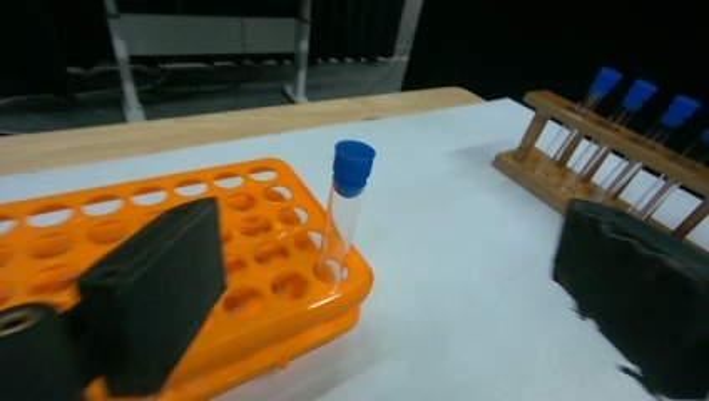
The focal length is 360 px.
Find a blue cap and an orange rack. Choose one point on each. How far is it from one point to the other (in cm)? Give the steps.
Blue cap: pixel (355, 154), depth ≈ 14.2 cm
Orange rack: pixel (281, 313), depth ≈ 16.0 cm
Difference across the image ≈ 7.5 cm
Depth difference = 16.0 − 14.2 = 1.8 cm
Total distance = √(difference across the image² + depth difference²) = √(7.5² + 1.8²) = 7.7 cm
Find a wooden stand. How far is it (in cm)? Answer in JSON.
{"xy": [515, 162], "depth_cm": 38.1}
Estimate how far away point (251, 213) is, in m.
0.206
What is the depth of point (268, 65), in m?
2.158
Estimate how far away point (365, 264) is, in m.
0.191
